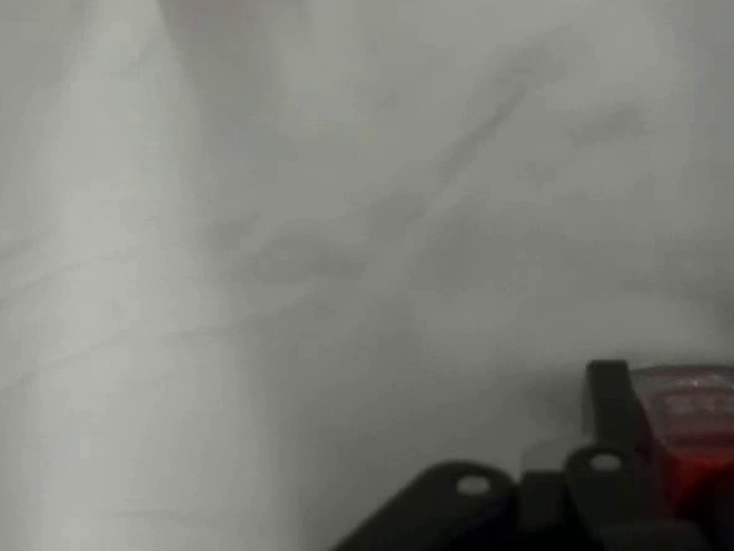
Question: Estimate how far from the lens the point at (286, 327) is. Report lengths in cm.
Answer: 18.1

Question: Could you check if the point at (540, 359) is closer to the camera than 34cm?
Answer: Yes.

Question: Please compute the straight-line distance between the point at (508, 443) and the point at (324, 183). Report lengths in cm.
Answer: 6.1

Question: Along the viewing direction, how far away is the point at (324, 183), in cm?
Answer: 17.7

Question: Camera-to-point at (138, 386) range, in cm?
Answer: 18.7

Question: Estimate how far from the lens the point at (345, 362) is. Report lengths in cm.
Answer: 18.0

